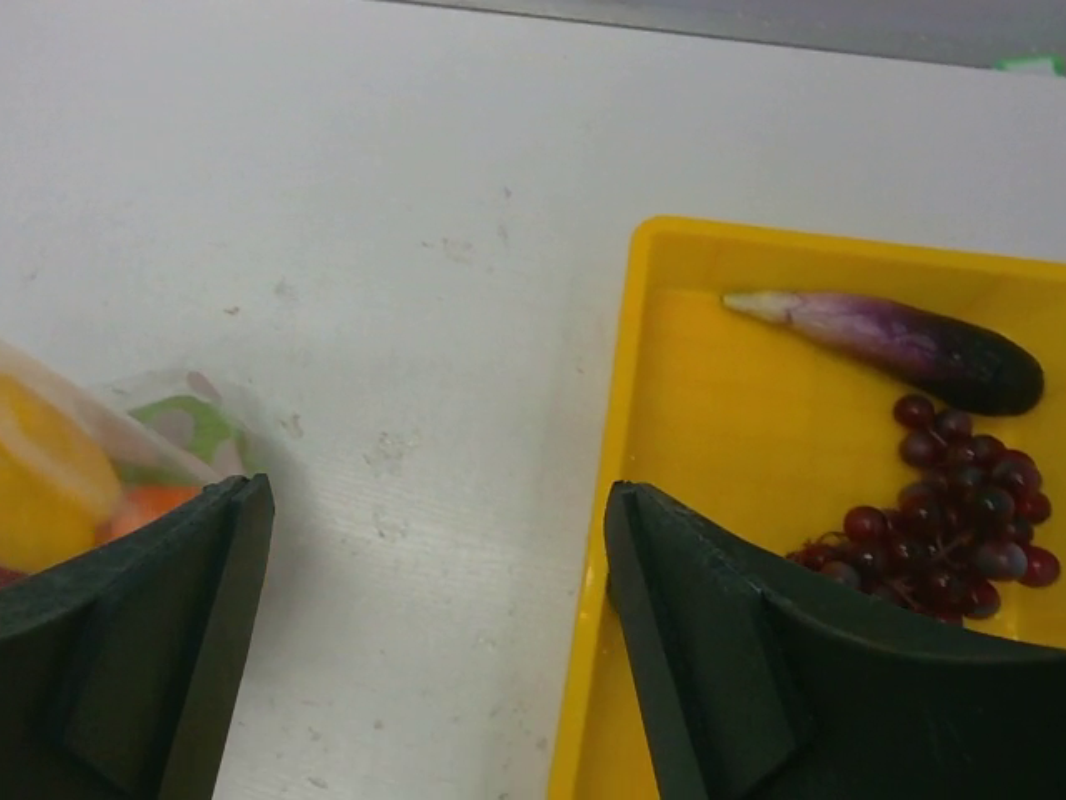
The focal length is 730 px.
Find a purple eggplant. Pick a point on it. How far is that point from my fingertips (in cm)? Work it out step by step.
Where the fingertips would meet: at (434, 488), depth ~ 14.9 cm
Purple eggplant: at (941, 354), depth ~ 39.3 cm
Ahead = object depth - fingertip depth = 39.3 - 14.9 = 24.4 cm
Right of the fingertips ~ 27.3 cm
Down from the fingertips ~ -4.3 cm
Distance = sqrt(ahead**2 + right**2 + down**2) = sqrt(24.4**2 + 27.3**2 + (-4.3)**2) = 36.9 cm
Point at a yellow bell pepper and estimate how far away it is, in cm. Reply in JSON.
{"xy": [15, 479], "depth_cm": 28.1}
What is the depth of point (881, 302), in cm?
41.0
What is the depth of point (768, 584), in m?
0.087
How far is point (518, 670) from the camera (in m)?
0.404
